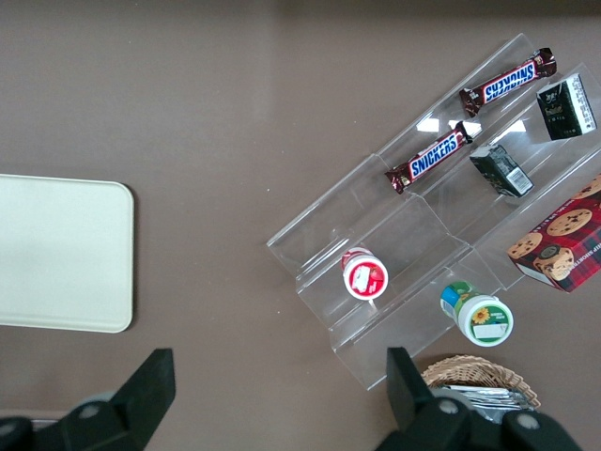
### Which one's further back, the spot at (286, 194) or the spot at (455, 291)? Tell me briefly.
Probably the spot at (286, 194).

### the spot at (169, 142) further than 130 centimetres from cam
No

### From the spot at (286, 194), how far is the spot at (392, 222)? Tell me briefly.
17.6 centimetres

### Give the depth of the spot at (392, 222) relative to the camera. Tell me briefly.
Somewhere near 59.9 centimetres.

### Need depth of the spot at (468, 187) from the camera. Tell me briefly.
Depth: 58.8 centimetres.

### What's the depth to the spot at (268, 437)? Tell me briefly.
Close to 65.9 centimetres.

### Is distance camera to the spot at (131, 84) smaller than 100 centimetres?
Yes

